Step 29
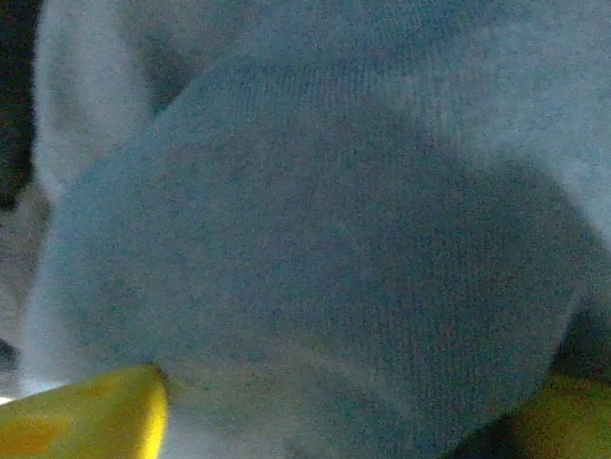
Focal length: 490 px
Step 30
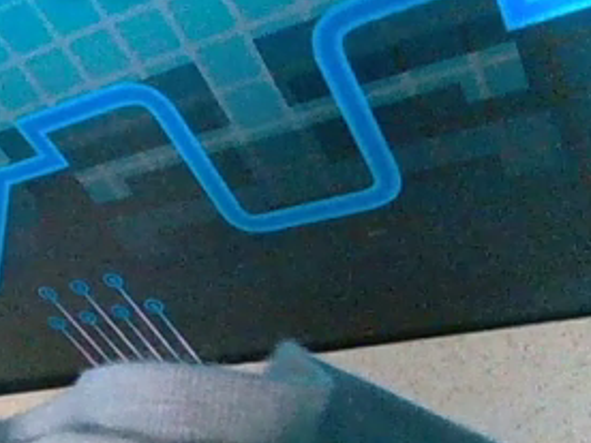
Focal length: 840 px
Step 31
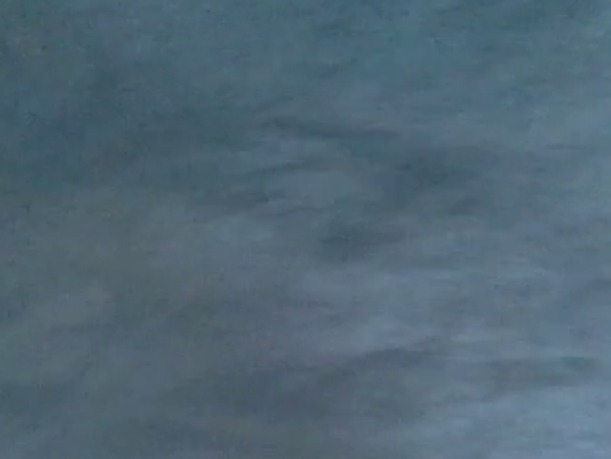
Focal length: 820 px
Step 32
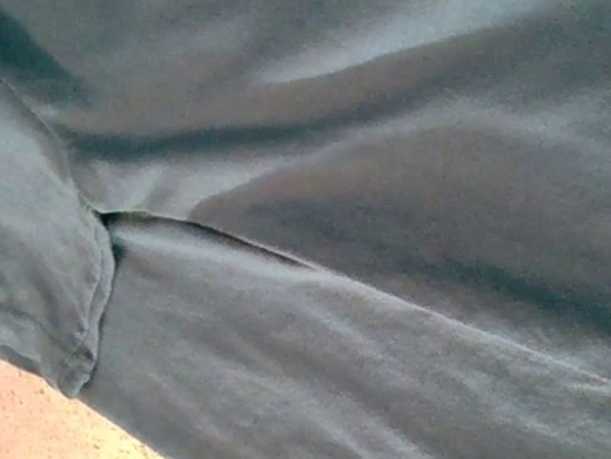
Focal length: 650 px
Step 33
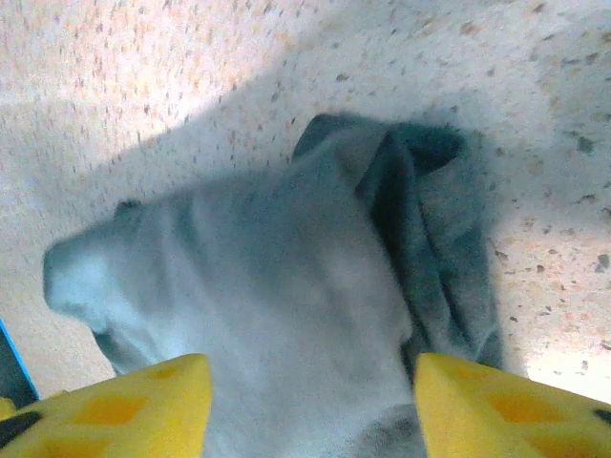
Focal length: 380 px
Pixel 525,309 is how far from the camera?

4.5 inches.

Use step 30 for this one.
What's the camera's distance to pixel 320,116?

21.4 inches.

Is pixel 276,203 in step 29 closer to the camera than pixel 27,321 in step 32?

Yes.

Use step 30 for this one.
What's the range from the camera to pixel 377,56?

20.0 inches.

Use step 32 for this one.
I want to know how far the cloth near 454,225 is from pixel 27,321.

9.1 inches.

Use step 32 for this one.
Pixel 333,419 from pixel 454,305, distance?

2.5 inches.

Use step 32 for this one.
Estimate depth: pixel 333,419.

8.6 inches.

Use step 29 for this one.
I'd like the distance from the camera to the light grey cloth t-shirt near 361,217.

2.8 inches.

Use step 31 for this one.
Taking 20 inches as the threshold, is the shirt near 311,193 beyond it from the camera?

No.

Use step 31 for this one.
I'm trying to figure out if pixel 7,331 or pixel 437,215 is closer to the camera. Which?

Pixel 437,215.

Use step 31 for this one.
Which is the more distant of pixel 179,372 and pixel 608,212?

Pixel 179,372.

